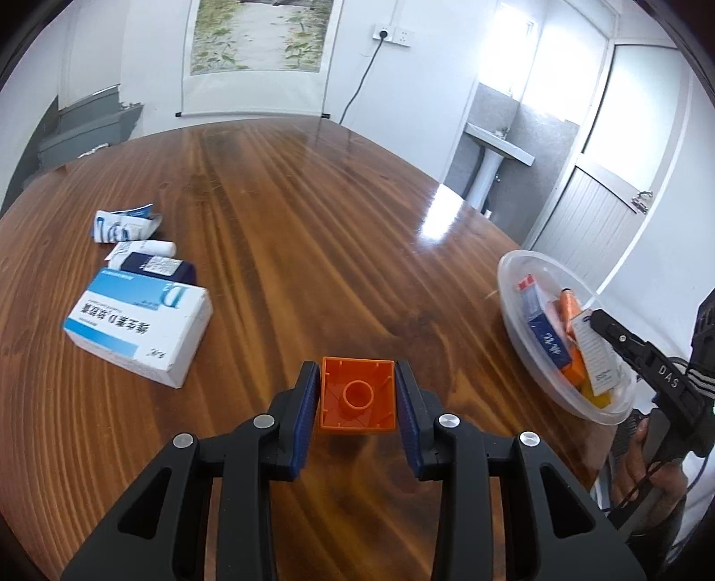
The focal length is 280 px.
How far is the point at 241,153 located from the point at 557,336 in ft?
1.688

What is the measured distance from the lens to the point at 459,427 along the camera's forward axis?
7.3 cm

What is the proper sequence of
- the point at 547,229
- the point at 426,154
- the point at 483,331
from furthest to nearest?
1. the point at 547,229
2. the point at 426,154
3. the point at 483,331

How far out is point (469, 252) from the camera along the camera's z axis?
0.311m

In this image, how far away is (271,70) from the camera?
2.845 ft

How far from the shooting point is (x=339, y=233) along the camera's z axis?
11.07 inches

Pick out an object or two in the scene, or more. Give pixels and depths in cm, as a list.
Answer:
- crumpled blue-and-white packet (121,224): 19.5 cm
- small white tube (152,247): 19.3 cm
- orange building block (358,393): 11.1 cm
- dark blue box (161,268): 17.3 cm
- blue-and-white medicine box (139,331): 13.4 cm
- wooden table (313,215): 29.7 cm

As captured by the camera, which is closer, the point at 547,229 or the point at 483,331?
the point at 483,331

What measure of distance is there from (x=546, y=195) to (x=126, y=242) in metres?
2.042

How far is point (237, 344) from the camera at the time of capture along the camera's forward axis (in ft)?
0.564

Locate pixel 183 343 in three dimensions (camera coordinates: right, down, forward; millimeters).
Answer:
(-100, 26, 139)

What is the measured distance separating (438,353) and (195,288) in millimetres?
182

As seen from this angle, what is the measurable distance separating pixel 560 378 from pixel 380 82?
128.4cm

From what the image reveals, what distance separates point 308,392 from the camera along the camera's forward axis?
9.4cm

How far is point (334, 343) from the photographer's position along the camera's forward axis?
7.42 inches

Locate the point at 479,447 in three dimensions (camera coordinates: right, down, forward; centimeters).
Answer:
(3.5, 4.1, 6.3)

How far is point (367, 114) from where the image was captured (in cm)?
105.3

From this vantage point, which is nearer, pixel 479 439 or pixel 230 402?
pixel 479 439
